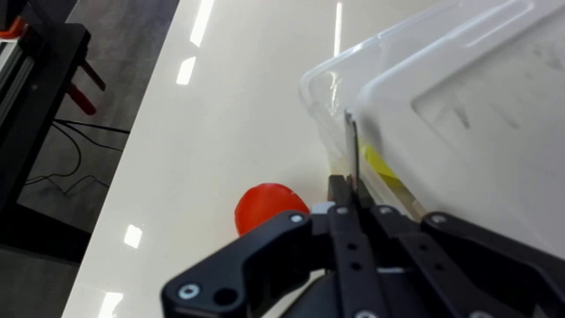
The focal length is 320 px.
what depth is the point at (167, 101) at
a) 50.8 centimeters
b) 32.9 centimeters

b

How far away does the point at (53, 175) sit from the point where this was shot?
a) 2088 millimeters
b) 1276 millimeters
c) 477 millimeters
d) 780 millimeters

b

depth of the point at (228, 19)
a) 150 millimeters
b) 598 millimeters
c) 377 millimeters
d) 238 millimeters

c

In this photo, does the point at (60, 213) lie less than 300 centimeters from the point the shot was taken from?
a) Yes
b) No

a

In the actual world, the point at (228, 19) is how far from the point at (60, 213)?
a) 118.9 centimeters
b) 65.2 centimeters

a

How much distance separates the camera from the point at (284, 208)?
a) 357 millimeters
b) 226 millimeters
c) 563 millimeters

b

